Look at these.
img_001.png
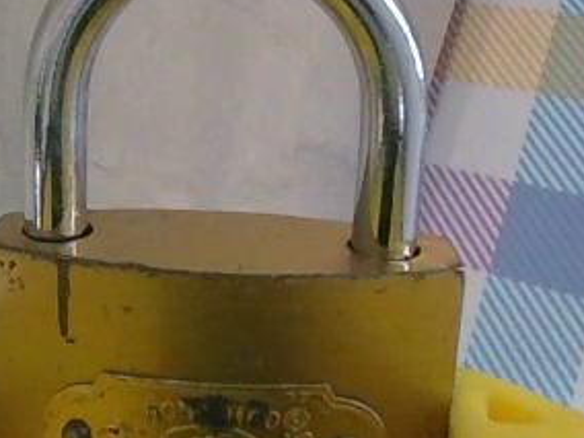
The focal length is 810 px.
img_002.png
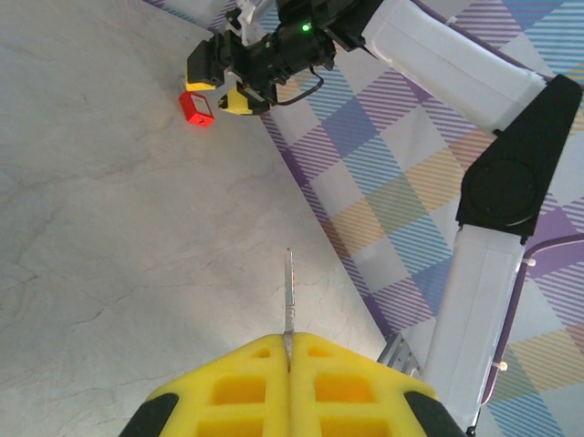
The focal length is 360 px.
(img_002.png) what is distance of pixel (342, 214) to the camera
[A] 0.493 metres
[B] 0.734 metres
B
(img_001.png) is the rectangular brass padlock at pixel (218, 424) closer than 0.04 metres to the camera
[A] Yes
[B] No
B
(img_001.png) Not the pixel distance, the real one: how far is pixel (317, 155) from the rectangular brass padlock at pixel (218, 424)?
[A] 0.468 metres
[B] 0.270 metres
A
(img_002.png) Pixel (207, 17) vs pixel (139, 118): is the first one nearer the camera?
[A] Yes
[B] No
B
